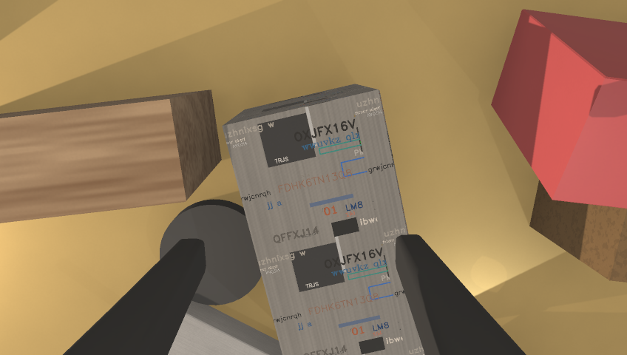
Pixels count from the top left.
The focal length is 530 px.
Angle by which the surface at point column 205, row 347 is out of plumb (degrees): 90 deg
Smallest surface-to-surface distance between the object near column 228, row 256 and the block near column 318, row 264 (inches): 0.2 in
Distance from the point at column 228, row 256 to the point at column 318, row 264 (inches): 3.3 in
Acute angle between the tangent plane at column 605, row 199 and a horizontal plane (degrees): 21 deg
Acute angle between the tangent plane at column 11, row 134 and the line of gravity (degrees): 90 deg
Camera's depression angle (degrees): 79 deg
